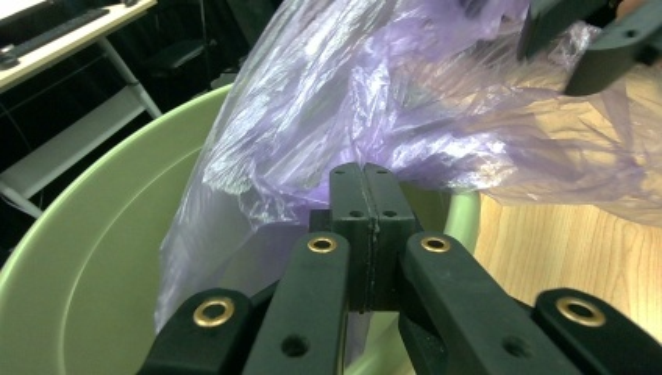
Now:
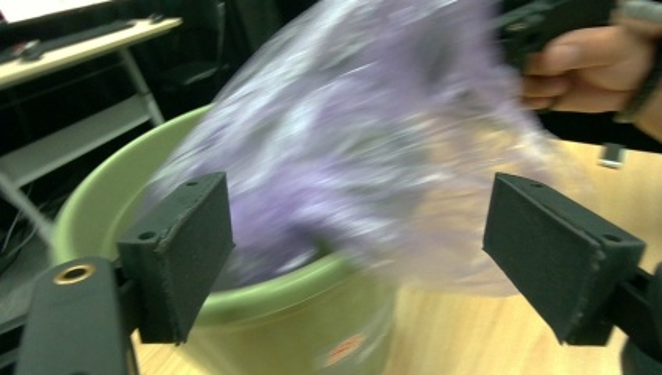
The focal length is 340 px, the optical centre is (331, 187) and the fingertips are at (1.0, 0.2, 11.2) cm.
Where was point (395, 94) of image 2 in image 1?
[490, 67]
